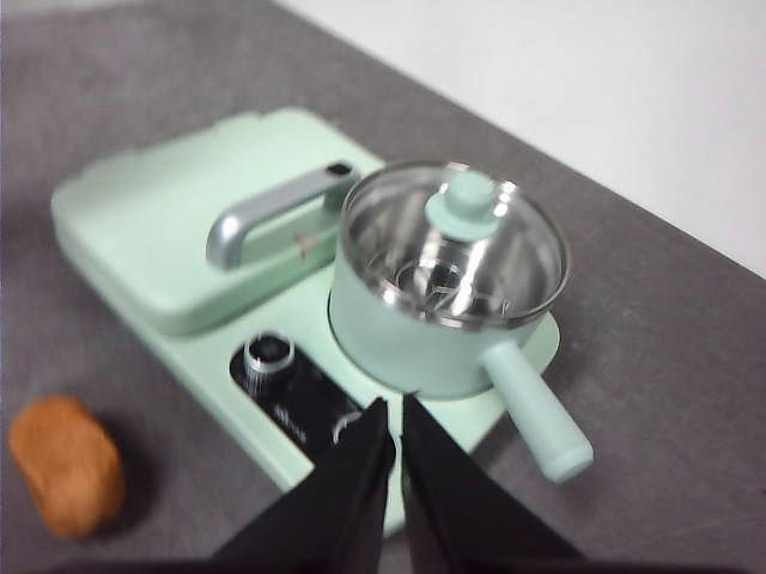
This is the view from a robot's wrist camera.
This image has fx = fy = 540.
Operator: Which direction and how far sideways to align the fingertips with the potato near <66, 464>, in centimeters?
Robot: left by 19.0 centimeters
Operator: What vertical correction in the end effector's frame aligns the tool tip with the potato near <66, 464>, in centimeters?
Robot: down by 13.9 centimeters
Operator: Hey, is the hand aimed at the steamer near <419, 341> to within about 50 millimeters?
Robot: no
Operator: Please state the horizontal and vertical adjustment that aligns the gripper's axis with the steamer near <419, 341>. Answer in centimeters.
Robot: right by 1.6 centimeters, then down by 8.1 centimeters
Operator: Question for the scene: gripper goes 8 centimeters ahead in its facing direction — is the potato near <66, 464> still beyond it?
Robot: yes
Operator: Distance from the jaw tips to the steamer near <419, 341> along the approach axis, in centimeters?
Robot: 19.4 centimeters
